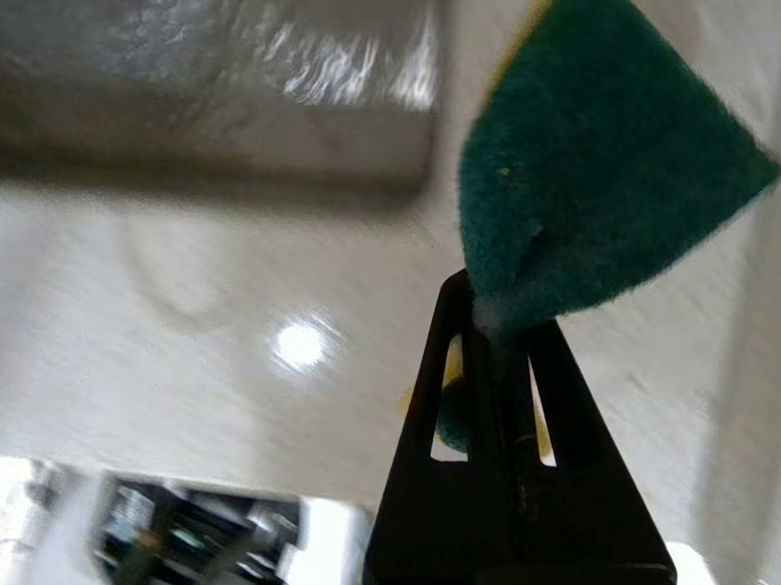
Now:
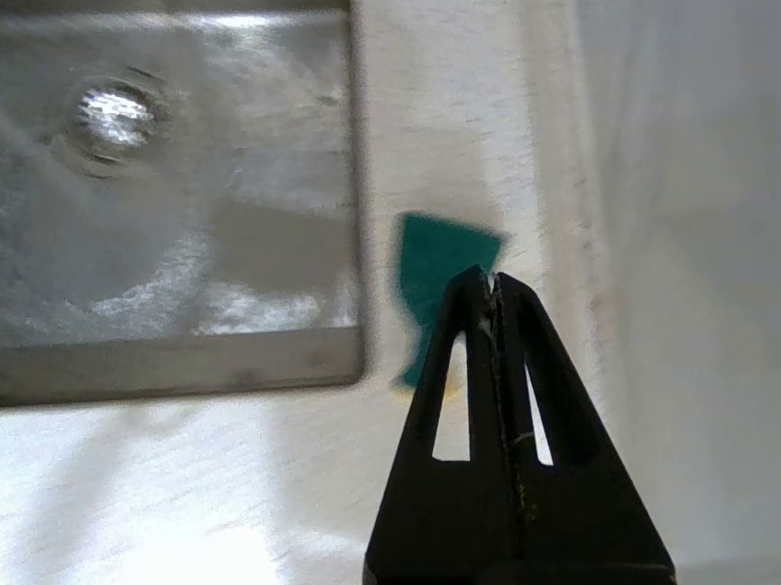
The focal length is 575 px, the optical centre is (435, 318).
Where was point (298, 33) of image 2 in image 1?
out of view
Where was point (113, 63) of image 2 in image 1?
out of view
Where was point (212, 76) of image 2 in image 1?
out of view
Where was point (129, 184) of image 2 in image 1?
out of view
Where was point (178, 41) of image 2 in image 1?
out of view
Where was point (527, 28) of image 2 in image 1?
out of view
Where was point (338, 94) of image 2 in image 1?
out of view
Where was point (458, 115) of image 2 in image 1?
out of view
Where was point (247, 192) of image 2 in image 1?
out of view
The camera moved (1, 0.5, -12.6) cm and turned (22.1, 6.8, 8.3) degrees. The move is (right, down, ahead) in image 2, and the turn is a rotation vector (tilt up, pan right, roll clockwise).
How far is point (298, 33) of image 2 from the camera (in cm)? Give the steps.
Match in image 1: out of view, so can't triangulate
Estimated depth ≈ 36.8 cm
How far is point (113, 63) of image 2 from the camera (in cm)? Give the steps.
Match in image 1: out of view, so can't triangulate
Estimated depth ≈ 36.3 cm
